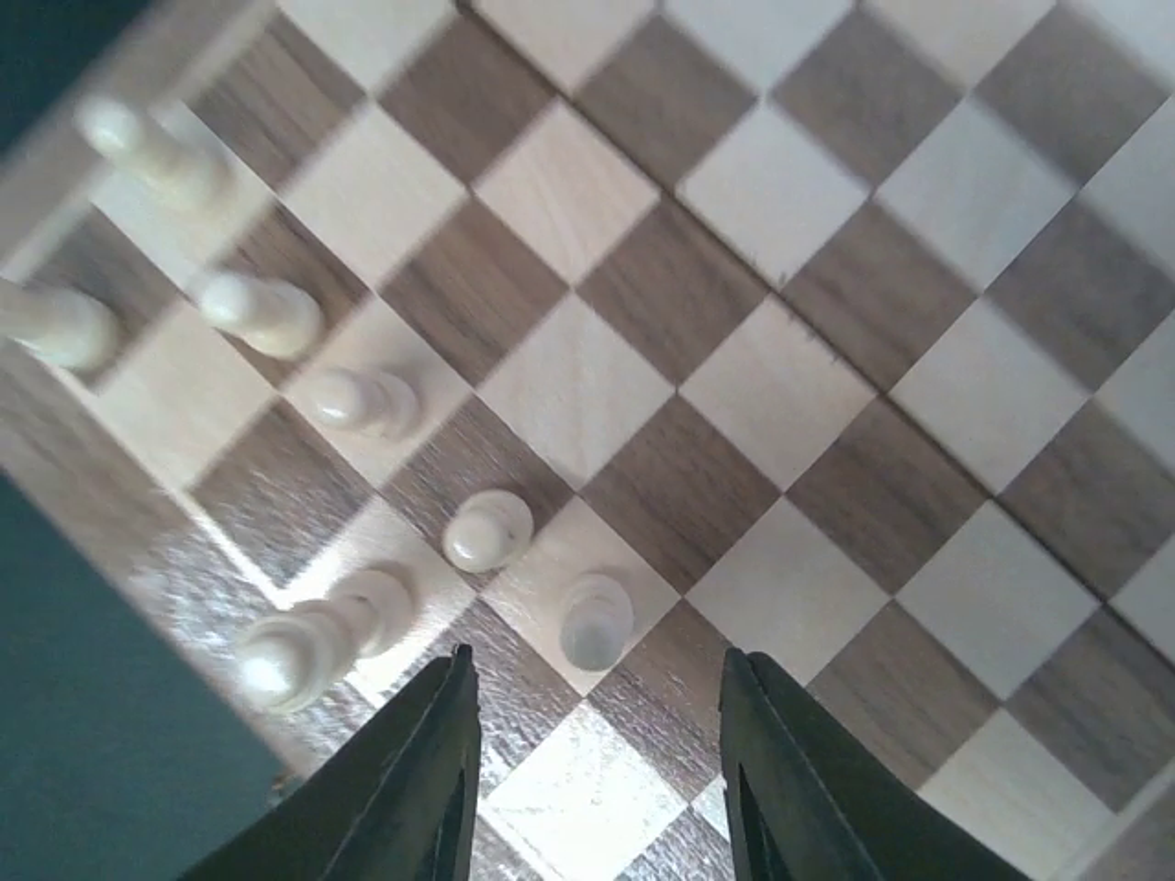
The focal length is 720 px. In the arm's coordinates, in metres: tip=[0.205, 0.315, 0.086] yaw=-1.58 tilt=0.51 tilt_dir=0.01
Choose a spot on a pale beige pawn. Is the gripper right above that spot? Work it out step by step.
Pale beige pawn: pixel (63, 325)
Going straight down, the gripper lands at: (602, 621)
Offset right in the picture ≈ -0.110 m
Offset up in the picture ≈ 0.061 m
Picture right, in the arm's axes = (cos(yaw), sin(yaw)) = (cos(-1.58), sin(-1.58)) = (-0.009, -1.000)
Picture up, in the arm's axes = (-sin(yaw), cos(yaw)) = (1.000, -0.009)
Move = offset right × picture right + offset up × picture up = -0.110 × (-0.009, -1.000) + 0.061 × (1.000, -0.009) = (0.062, 0.109) m
New position = tip + move = (0.205, 0.315) + (0.062, 0.109) = (0.267, 0.424) m
Length of the move = √(0.062² + 0.109²) = 0.125 m
Lined up (within 0.02 m)? 0.125 ≥ 0.02, so no
